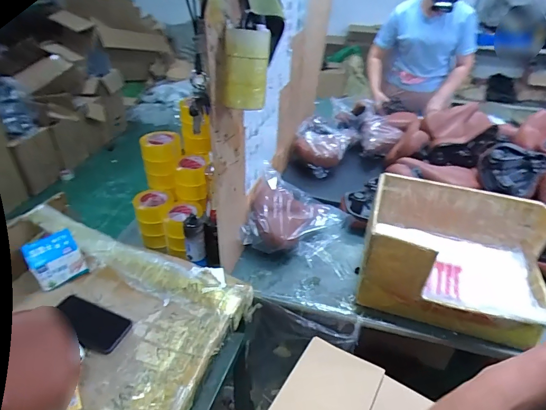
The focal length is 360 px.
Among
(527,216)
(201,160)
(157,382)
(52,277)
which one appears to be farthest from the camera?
(201,160)

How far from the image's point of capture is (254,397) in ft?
3.631

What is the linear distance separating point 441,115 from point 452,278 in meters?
0.713

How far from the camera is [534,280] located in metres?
0.892

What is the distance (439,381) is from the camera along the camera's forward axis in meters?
1.462

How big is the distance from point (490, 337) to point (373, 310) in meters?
0.257

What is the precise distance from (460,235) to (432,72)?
1.126 meters

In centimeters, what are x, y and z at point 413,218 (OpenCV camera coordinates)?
(39.6, 3.8, 102.2)

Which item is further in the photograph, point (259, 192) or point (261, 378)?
point (261, 378)

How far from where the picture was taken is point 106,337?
72.3 cm

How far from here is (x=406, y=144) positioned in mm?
1287

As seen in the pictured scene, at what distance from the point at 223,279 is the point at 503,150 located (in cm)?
86.7

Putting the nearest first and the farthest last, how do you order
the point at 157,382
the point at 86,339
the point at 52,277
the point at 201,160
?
the point at 157,382 < the point at 86,339 < the point at 52,277 < the point at 201,160

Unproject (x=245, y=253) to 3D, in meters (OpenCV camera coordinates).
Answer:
(-0.077, 0.134, 1.006)

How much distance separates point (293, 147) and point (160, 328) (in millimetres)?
893

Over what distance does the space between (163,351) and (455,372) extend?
129.8 cm

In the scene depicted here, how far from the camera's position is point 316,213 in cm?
103.8

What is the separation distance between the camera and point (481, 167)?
1102mm

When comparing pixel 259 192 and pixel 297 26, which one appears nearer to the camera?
pixel 259 192

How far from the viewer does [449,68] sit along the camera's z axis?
5.940 feet

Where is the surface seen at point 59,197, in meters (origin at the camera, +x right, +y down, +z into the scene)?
(-0.527, -0.018, 0.895)

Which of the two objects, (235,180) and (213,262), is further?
(213,262)

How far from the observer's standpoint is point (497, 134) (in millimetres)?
1222
